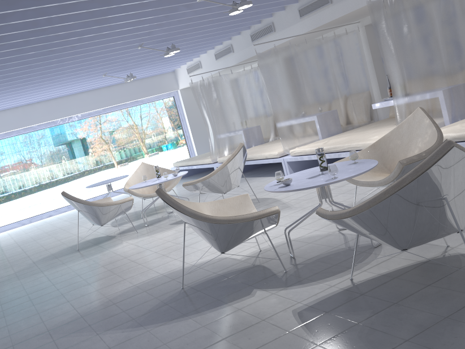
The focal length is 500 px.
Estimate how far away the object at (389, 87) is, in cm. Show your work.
Opposite edges: (387, 75), (390, 98)
True span ≈ 30.2 cm
Span in the image = √((390 − 387)² + (98 − 75)²) = 23 px
Depth = focal length × true span ÷ span in the image = 500 × 30.2 ÷ 23 = 656.5 cm
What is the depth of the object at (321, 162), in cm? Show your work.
Opposite edges: (319, 147), (325, 173)
True span ≈ 18.8 cm
Span in the image = √((325 − 319)² + (173 − 147)²) = 27 px
Depth = focal length × true span ÷ span in the image = 500 × 18.8 ÷ 27 = 348.1 cm
